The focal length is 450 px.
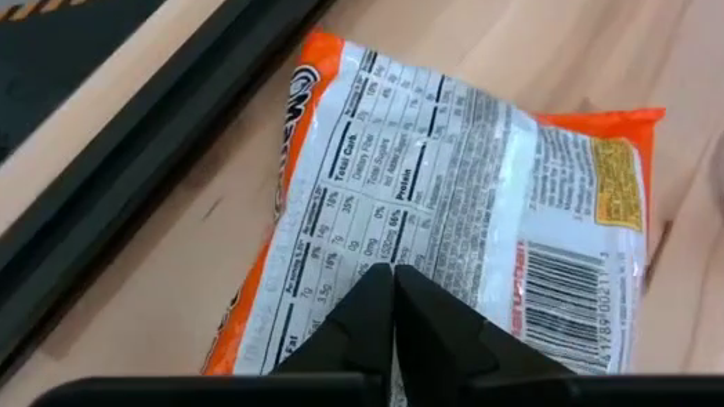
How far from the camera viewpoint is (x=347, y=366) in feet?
0.196

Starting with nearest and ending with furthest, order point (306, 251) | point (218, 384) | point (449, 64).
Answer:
point (218, 384), point (306, 251), point (449, 64)

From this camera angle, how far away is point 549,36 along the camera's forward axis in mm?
151

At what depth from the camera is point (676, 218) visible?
145 mm

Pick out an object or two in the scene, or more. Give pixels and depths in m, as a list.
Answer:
- flat orange plastic noodle packet [456, 204]: 0.110 m

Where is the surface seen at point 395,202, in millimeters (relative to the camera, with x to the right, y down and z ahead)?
(8, 0, 109)

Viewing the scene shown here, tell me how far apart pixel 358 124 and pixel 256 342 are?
58 millimetres

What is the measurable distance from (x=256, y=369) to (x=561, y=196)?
86mm

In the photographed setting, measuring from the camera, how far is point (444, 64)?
0.144 metres

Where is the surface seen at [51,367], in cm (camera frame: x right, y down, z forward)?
(-8.0, 4.3, 11.2)

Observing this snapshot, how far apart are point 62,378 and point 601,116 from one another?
0.172 m

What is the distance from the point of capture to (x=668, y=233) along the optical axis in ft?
0.470

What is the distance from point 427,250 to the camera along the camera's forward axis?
0.106m

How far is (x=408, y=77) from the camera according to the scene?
12.2 centimetres

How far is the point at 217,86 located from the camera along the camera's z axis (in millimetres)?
113

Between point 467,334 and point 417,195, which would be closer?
point 467,334

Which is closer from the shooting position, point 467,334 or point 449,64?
point 467,334
